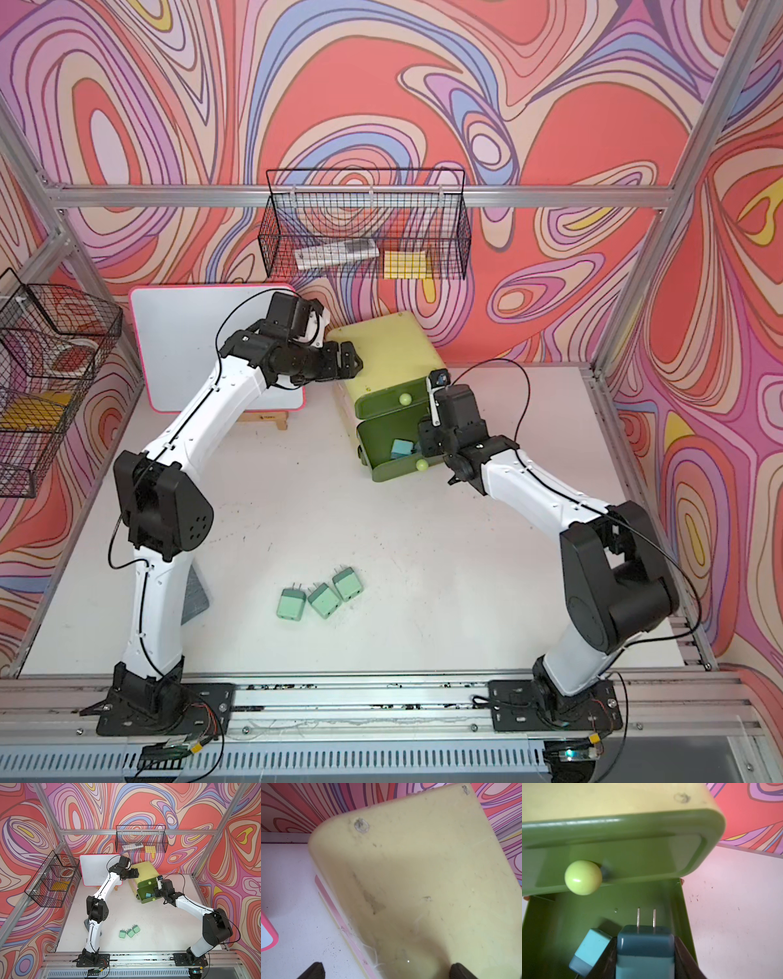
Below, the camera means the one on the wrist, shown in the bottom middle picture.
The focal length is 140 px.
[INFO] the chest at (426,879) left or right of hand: right
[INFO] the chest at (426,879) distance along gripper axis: 0.035 meters
